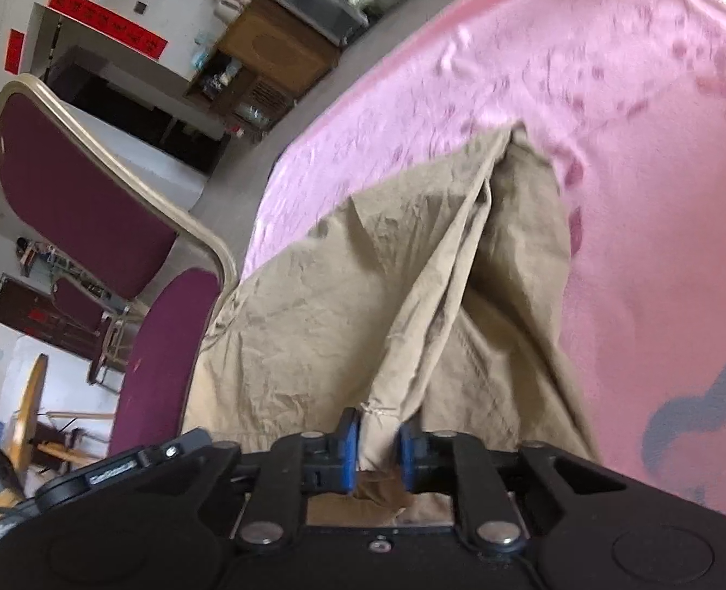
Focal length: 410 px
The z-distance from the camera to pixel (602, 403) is 13.5 centimeters.
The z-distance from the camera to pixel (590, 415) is 13.7 centimeters.
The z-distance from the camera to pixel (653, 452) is 11.1 centimeters.
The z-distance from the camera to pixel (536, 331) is 14.7 centimeters.
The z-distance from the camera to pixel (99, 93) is 280.9 centimeters.
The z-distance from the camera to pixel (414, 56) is 39.4 centimeters.
